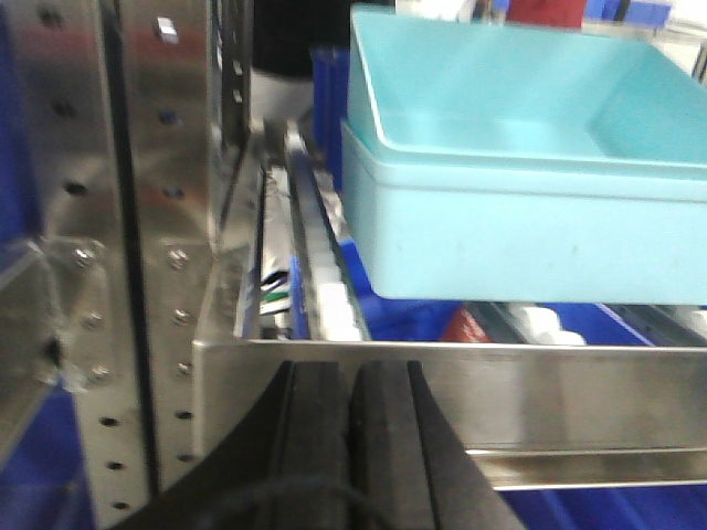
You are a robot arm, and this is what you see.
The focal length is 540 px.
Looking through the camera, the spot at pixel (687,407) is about three hundred thirty millimetres away.
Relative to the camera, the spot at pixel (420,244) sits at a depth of three hundred ninety-seven millimetres.
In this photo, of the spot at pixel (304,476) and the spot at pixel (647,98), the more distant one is the spot at pixel (647,98).
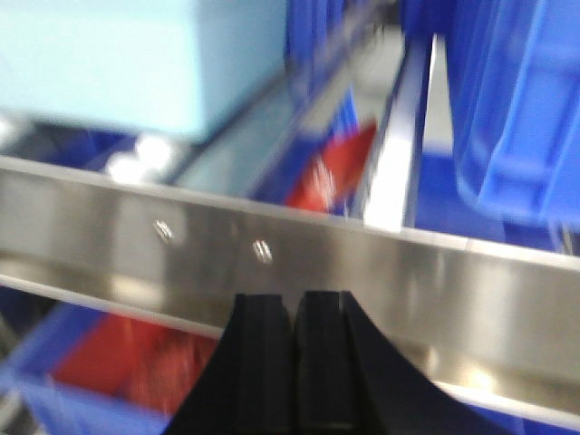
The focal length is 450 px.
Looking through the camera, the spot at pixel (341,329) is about ninety-seven millimetres away.
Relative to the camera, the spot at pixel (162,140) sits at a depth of three hundred thirty-two millimetres.
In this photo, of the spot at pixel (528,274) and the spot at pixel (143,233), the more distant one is the spot at pixel (143,233).
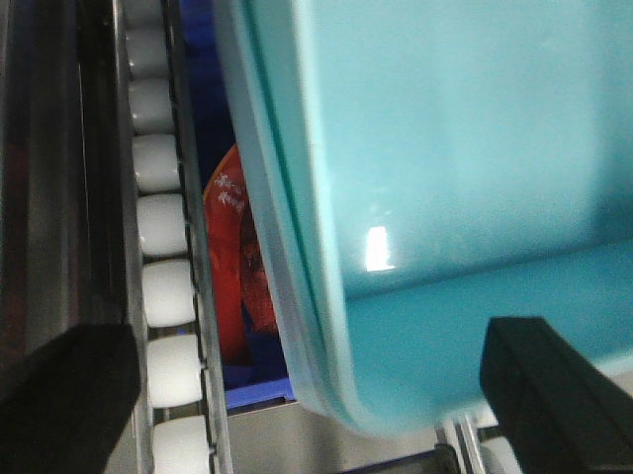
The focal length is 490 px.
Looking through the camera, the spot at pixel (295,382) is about one hundred seventy-eight millimetres away.
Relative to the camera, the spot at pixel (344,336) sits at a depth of one hundred twenty-eight millimetres.
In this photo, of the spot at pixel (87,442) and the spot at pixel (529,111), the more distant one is the spot at pixel (529,111).
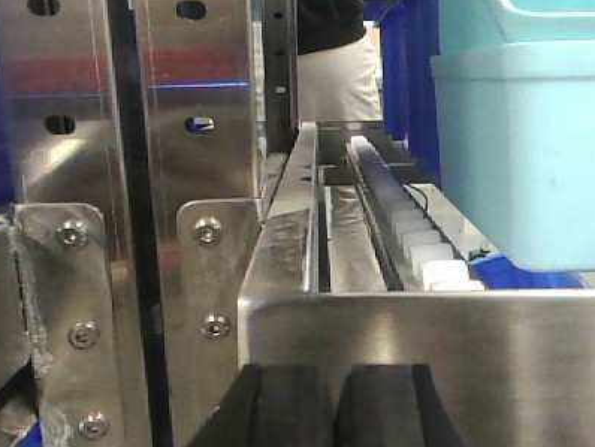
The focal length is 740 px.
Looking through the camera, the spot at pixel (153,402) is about three hundred fifty-nine millimetres away.
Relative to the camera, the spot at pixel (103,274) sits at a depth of three hundred thirty-five millimetres.
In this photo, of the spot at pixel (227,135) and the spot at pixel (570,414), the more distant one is the spot at pixel (227,135).
